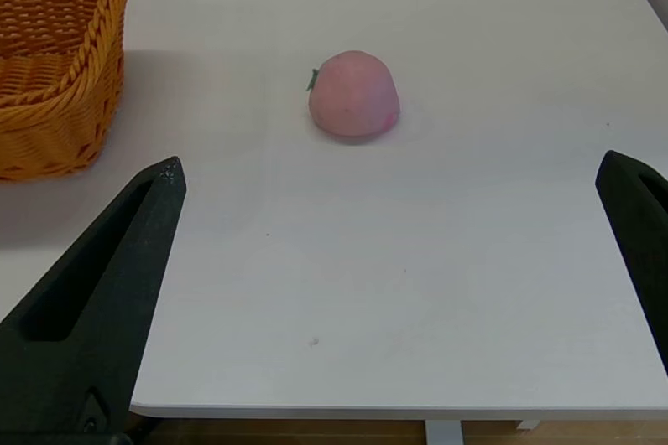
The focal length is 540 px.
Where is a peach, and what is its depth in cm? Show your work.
Pixel: (353, 95)
Opposite edges: (309, 114), (394, 81)
Span in the image = √((394 - 309)² + (114 - 81)²) = 91 px
Actual span ≈ 6.8 cm
Distance from the camera = focal length · actual span / span in the image = 540 · 6.8 / 91 = 40.4 cm
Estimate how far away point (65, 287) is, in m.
0.085
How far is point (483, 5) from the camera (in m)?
0.529
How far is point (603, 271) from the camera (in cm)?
33.7
